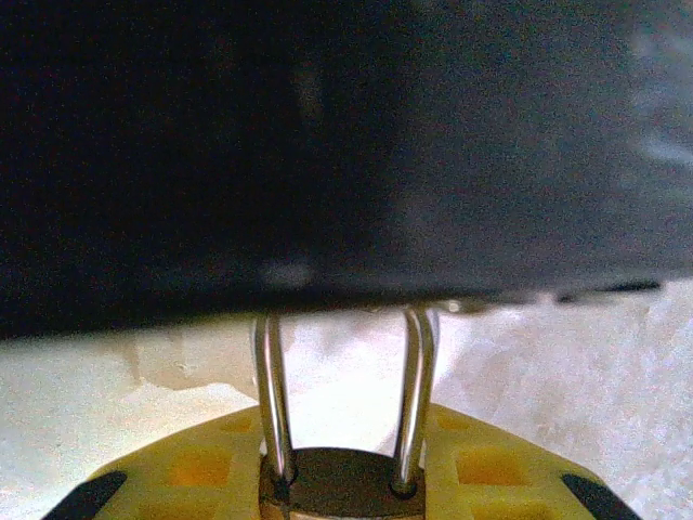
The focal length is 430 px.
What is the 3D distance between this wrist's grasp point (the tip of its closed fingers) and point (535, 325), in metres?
0.11

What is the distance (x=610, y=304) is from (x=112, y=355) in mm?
206

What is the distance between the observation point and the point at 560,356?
0.597ft

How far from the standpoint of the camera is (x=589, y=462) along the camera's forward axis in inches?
8.46

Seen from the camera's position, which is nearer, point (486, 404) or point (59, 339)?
point (59, 339)

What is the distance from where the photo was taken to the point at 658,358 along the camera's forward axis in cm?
23.9

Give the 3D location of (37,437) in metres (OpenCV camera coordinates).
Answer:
(-0.060, 0.034, 0.083)

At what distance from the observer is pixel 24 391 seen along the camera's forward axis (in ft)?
0.27

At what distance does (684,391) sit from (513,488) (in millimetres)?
292

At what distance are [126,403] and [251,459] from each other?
41 mm

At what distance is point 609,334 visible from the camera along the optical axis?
0.20 m

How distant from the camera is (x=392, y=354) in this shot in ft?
0.42

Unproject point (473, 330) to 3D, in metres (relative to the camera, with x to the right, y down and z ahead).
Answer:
(0.047, 0.023, 0.148)

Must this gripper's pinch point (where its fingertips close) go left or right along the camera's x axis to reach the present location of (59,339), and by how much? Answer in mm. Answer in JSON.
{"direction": "left", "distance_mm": 56}

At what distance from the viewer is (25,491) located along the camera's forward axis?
8.4cm

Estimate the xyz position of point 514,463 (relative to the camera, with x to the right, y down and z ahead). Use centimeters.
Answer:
(2.8, 3.1, 6.6)

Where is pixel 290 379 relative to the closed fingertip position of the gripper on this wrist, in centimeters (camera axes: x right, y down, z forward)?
(-1.4, -0.4, 1.8)

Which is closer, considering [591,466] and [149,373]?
[149,373]

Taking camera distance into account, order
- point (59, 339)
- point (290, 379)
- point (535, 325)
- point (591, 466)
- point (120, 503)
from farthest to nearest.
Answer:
point (591, 466) > point (535, 325) > point (290, 379) > point (59, 339) > point (120, 503)

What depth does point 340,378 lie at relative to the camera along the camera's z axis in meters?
0.12

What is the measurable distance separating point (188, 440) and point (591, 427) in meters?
0.21

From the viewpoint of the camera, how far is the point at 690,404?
27.8cm

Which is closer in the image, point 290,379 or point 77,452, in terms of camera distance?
point 77,452

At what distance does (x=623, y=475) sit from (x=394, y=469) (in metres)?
0.24

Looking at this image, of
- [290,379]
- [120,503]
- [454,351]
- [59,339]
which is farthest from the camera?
[454,351]

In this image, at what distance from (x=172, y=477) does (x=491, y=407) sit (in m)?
0.13

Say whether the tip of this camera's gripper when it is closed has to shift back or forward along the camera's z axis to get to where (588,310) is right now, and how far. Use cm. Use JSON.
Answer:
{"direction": "forward", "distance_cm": 9.4}
